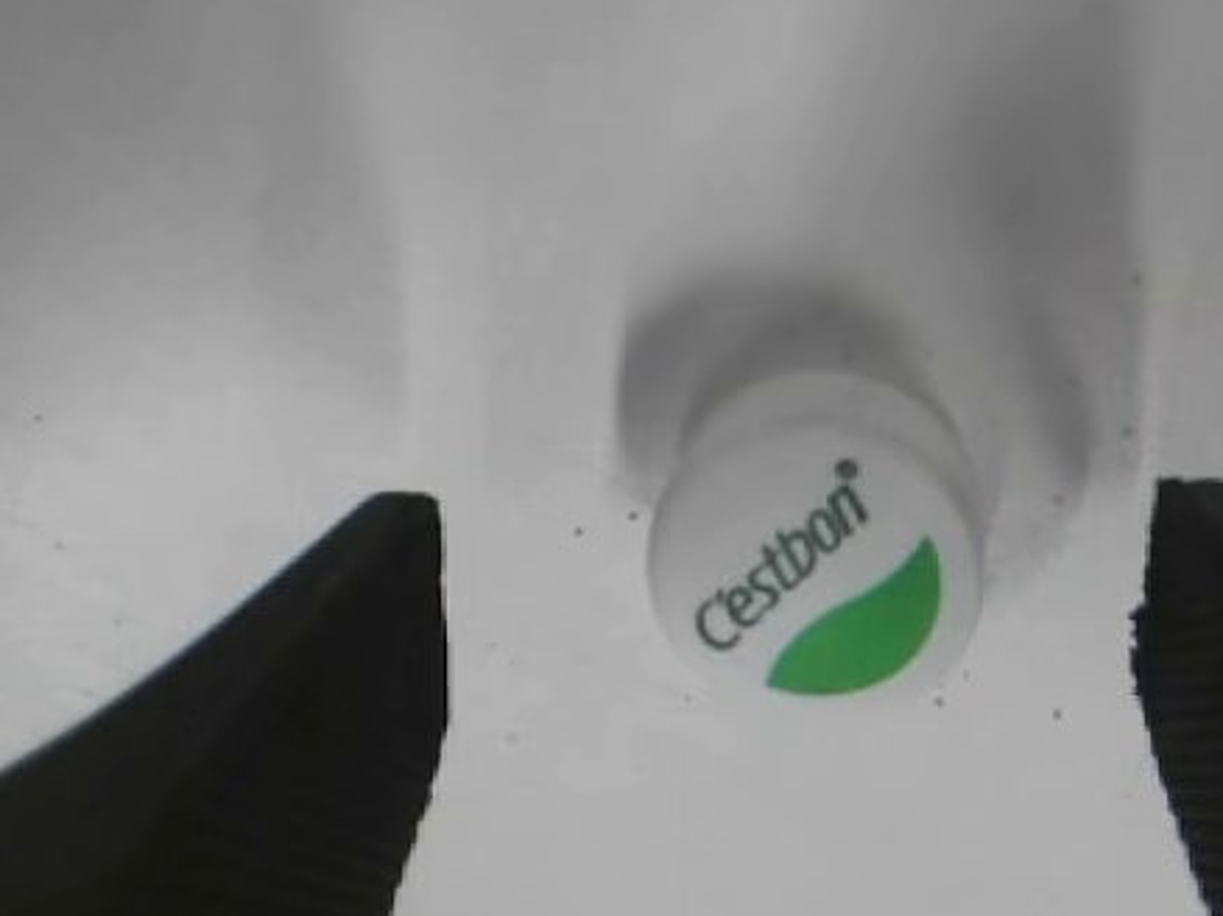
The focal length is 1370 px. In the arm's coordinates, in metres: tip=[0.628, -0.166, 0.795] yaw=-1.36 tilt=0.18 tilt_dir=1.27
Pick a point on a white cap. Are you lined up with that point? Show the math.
White cap: pixel (813, 545)
Spot straight below the gripper: (797, 588)
Offset right in the picture ≈ 0.001 m
Offset up in the picture ≈ 0.007 m
Picture right, in the arm's axes = (cos(yaw), sin(yaw)) = (cos(-1.36), sin(-1.36)) = (0.209, -0.978)
Picture up, in the arm's axes = (-sin(yaw), cos(yaw)) = (0.978, 0.209)
Move = offset right · picture right + offset up · picture up = 0.001 · (0.209, -0.978) + 0.007 · (0.978, 0.209) = (0.007, 0.000) m
Target = tip + move = (0.628, -0.166) + (0.007, 0.000) = (0.635, -0.166) m
Distance to move = √(0.007² + 0.000²) = 0.007 m
Lined up (within 0.02 m)? 0.007 < 0.02, so yes
